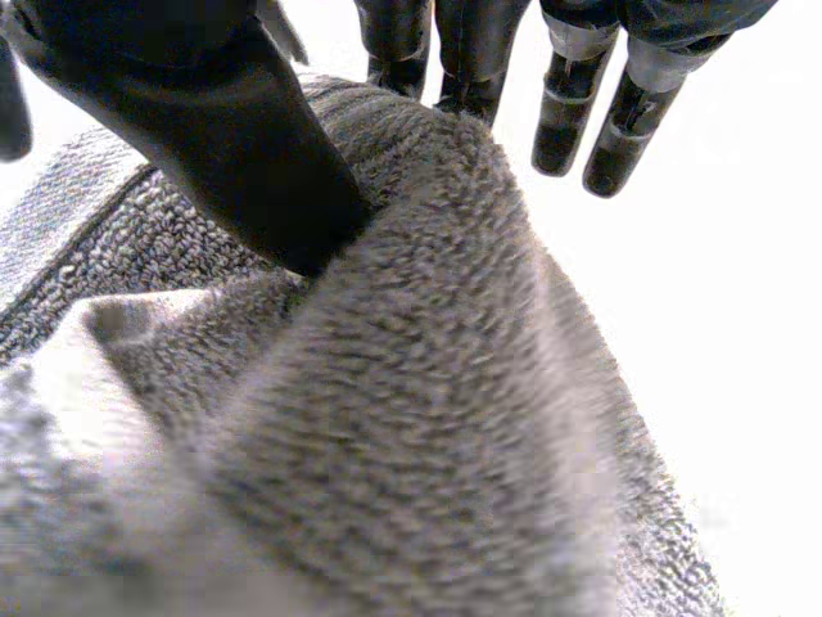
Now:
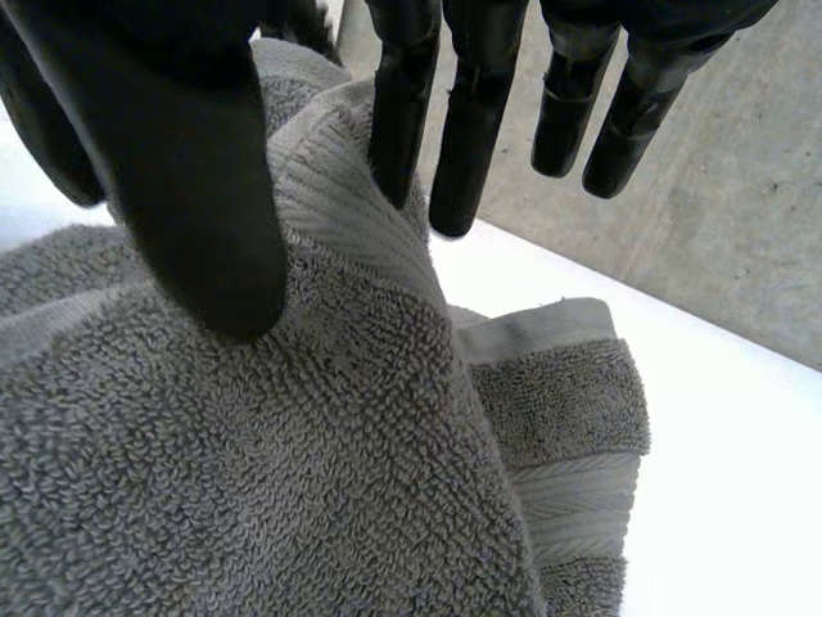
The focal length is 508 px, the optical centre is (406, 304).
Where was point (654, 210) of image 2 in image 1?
out of view
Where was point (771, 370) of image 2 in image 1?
out of view
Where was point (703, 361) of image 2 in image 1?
out of view
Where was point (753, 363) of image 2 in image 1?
out of view
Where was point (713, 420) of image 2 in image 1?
out of view
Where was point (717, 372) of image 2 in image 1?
out of view
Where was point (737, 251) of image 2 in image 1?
out of view
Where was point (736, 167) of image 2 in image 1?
out of view
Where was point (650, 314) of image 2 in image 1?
out of view
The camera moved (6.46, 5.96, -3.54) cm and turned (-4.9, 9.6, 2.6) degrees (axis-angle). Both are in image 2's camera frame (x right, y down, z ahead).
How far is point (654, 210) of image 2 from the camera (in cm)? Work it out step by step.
Match in image 1: out of view, so can't triangulate
Depth ≈ 58.1 cm
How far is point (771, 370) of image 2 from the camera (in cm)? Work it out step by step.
Match in image 1: out of view, so can't triangulate
Depth ≈ 47.1 cm
